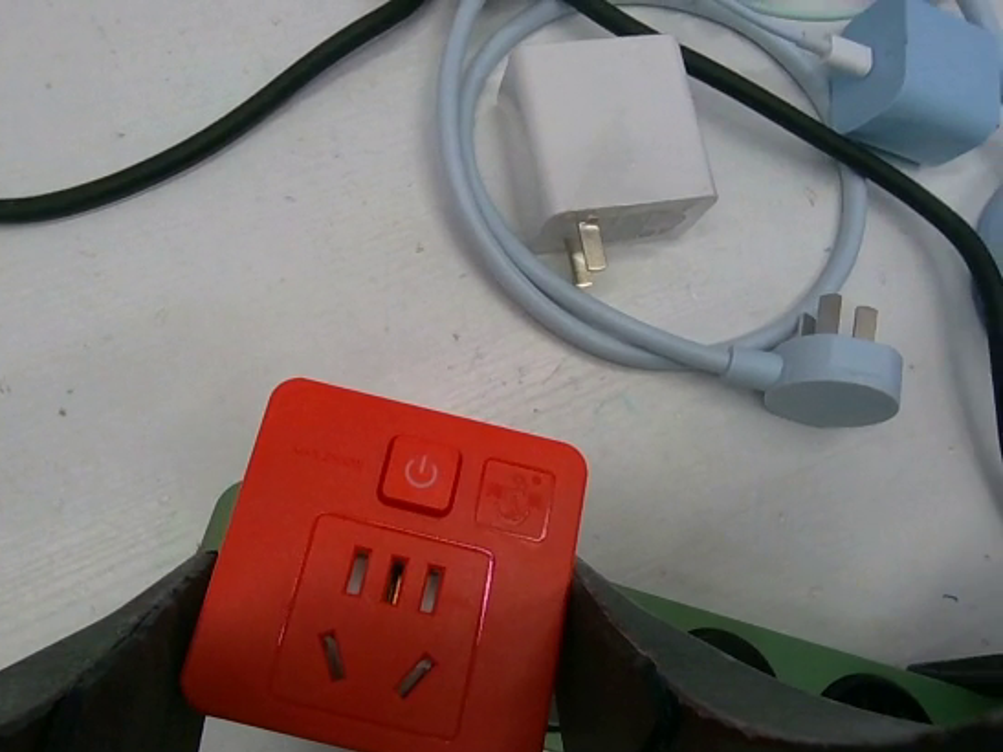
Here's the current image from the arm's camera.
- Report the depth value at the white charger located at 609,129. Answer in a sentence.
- The camera is separated from the white charger located at 609,129 by 211 millimetres.
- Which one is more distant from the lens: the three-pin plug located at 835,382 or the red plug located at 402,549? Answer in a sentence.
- From the camera's viewpoint, the farther of the three-pin plug located at 835,382 and the red plug located at 402,549 is the three-pin plug.
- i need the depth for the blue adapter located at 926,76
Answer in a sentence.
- Relative to the camera, the blue adapter located at 926,76 sits at a depth of 218 millimetres.
